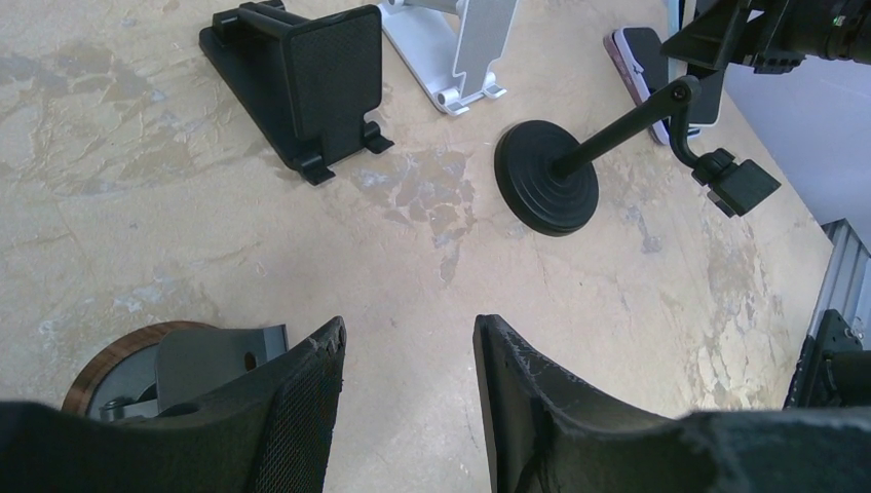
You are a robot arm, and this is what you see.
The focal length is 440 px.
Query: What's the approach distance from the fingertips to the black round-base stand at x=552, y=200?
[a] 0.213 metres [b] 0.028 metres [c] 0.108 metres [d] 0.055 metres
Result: a
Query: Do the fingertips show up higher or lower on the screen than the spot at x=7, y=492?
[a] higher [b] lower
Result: a
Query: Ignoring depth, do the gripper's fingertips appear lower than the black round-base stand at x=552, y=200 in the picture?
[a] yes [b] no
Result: a
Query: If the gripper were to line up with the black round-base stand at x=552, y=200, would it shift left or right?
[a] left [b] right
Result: b
